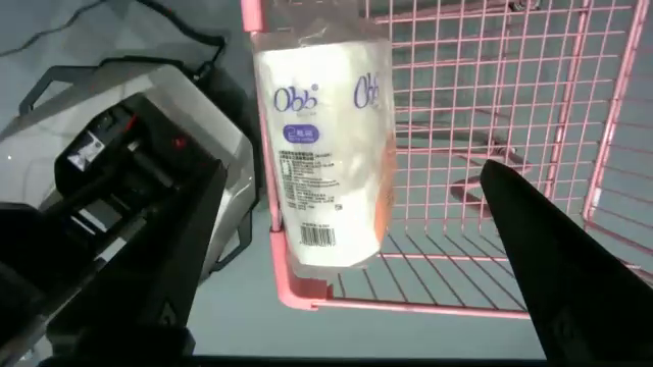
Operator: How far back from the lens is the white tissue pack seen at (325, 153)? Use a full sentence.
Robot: Judging by eye, the white tissue pack seen at (325, 153) is 21.9 cm from the camera.
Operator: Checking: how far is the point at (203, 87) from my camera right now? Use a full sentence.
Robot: The range from the camera to the point at (203, 87) is 78.0 cm.
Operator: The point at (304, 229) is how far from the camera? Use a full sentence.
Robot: The distance from the camera to the point at (304, 229) is 24.6 cm.
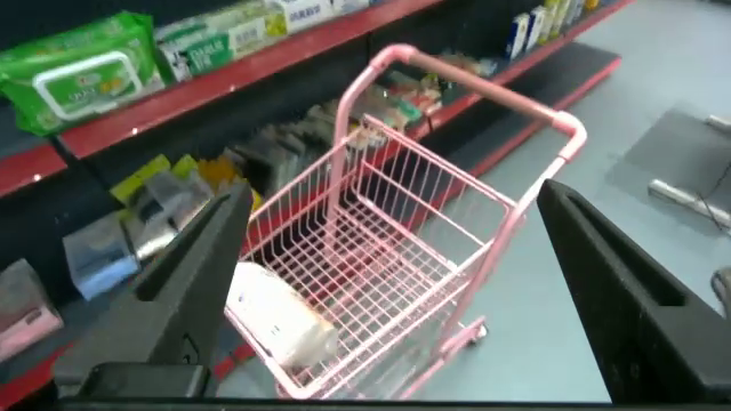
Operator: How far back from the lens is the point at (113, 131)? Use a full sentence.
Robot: Judging by eye, the point at (113, 131) is 57.7 cm from the camera.
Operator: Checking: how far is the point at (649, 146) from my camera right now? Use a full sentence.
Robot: The range from the camera to the point at (649, 146) is 191.7 cm.
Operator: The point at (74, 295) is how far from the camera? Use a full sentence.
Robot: The distance from the camera to the point at (74, 295) is 84.2 cm.
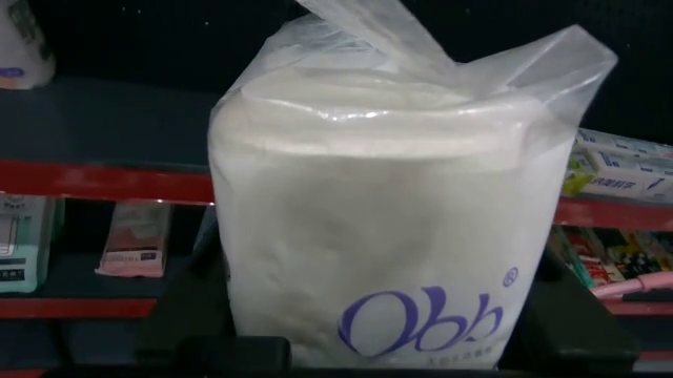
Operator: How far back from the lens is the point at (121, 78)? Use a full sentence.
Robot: Judging by eye, the point at (121, 78) is 44.7 cm from the camera.
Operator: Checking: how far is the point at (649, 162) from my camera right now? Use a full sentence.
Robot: The range from the camera to the point at (649, 162) is 49.6 cm.
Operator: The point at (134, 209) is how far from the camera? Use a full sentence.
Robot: The distance from the camera to the point at (134, 209) is 72.2 cm.
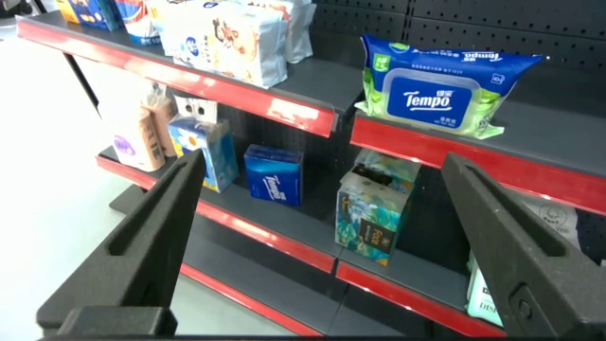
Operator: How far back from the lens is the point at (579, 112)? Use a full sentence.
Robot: Judging by eye, the point at (579, 112) is 45.9 cm from the camera.
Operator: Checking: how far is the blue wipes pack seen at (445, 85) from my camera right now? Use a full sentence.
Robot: The range from the camera to the blue wipes pack seen at (445, 85) is 38.3 cm.
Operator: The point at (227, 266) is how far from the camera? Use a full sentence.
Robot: The distance from the camera to the point at (227, 266) is 123.4 cm.
